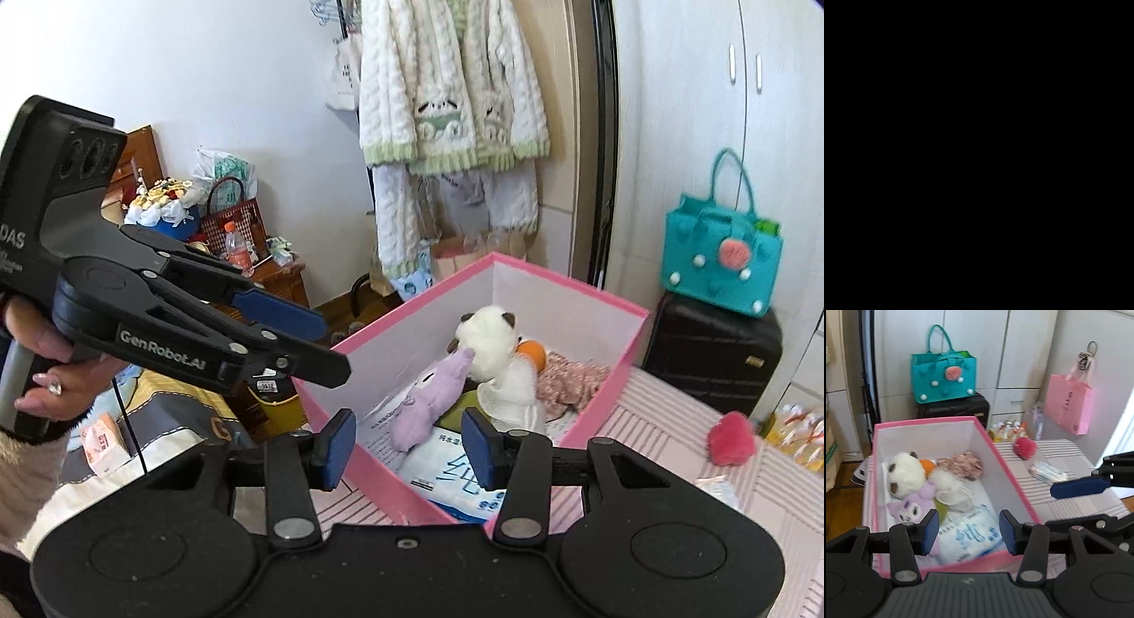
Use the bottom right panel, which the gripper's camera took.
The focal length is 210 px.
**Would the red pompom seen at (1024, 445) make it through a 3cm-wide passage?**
No

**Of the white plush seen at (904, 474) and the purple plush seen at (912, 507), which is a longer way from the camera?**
The white plush

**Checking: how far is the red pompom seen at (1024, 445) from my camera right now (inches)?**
20.4in

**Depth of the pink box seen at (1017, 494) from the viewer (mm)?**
303mm

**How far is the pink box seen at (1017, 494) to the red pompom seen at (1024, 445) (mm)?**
244mm

